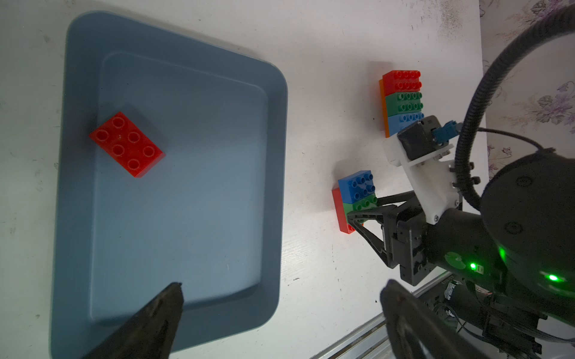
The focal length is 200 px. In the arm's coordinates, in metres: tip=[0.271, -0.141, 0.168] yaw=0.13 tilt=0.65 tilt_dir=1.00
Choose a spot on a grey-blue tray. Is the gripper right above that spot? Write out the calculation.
Grey-blue tray: at (186, 225)
Going straight down, the gripper lands at: (225, 223)
Offset right in the picture: about -0.041 m
Offset up in the picture: about 0.002 m
Picture right, in the arm's axes = (cos(yaw), sin(yaw)) = (cos(0.13), sin(0.13)) = (0.992, 0.130)
Picture up, in the arm's axes = (-sin(yaw), cos(yaw)) = (-0.130, 0.992)
Move = offset right * picture right + offset up * picture up = -0.041 * (0.992, 0.130) + 0.002 * (-0.130, 0.992) = (-0.041, -0.003) m
Target = tip + move = (0.271, -0.141) + (-0.041, -0.003) = (0.230, -0.144) m
Distance to move = sqrt((-0.041)^2 + (-0.003)^2) = 0.041 m
Lined up (within 0.02 m)? 0.041 >= 0.02, so no
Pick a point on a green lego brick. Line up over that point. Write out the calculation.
Green lego brick: at (402, 102)
Going straight down, the gripper lands at: (225, 223)
Offset right in the picture: about 0.270 m
Offset up in the picture: about 0.162 m
Picture right, in the arm's axes = (cos(yaw), sin(yaw)) = (cos(0.13), sin(0.13)) = (0.992, 0.130)
Picture up, in the arm's axes = (-sin(yaw), cos(yaw)) = (-0.130, 0.992)
Move = offset right * picture right + offset up * picture up = 0.270 * (0.992, 0.130) + 0.162 * (-0.130, 0.992) = (0.247, 0.196) m
Target = tip + move = (0.271, -0.141) + (0.247, 0.196) = (0.518, 0.055) m
Distance to move = sqrt(0.247^2 + 0.196^2) = 0.315 m
Lined up before the move (within 0.02 m)? 0.315 >= 0.02, so no
